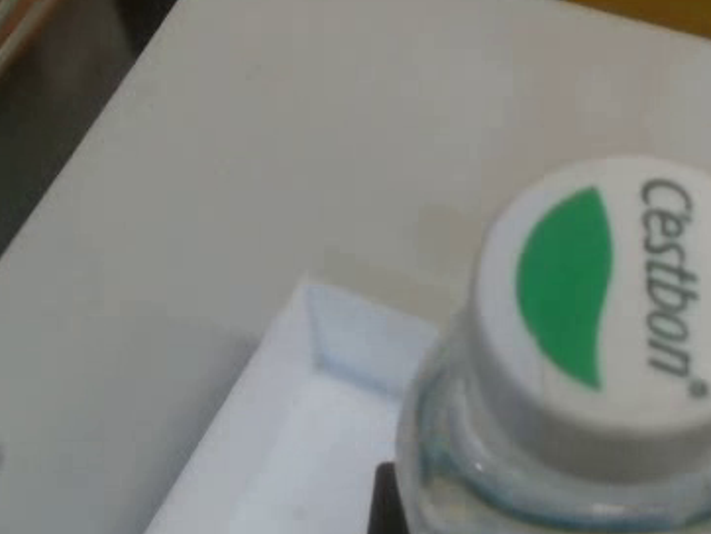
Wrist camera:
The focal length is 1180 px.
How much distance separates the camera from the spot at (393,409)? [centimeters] 59.4 cm.
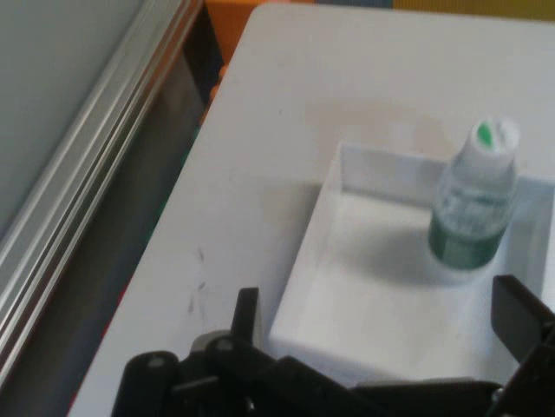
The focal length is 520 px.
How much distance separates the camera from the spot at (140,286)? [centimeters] 53.9 cm.
